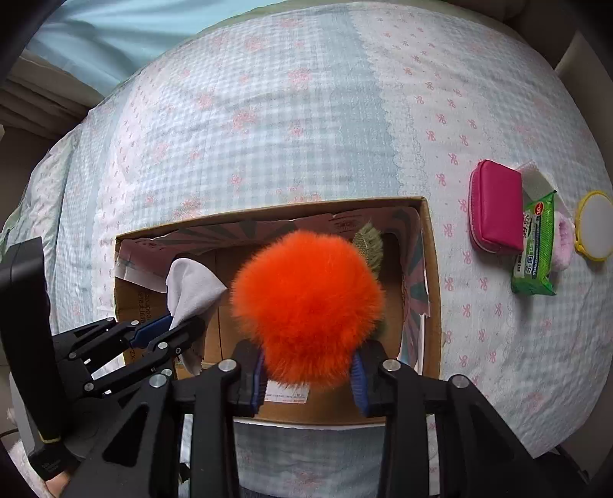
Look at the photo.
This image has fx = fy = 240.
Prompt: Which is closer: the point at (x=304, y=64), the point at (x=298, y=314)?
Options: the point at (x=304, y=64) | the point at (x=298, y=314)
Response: the point at (x=298, y=314)

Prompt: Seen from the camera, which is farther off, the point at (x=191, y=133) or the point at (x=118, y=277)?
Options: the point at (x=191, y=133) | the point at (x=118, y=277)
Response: the point at (x=191, y=133)

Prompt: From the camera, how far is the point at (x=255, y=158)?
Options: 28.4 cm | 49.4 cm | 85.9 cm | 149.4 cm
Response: 28.4 cm

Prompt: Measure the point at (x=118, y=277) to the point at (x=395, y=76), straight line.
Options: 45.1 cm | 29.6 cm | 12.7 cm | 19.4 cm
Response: 45.1 cm

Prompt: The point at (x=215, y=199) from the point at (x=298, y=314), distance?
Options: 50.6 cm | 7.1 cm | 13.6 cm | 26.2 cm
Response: 26.2 cm

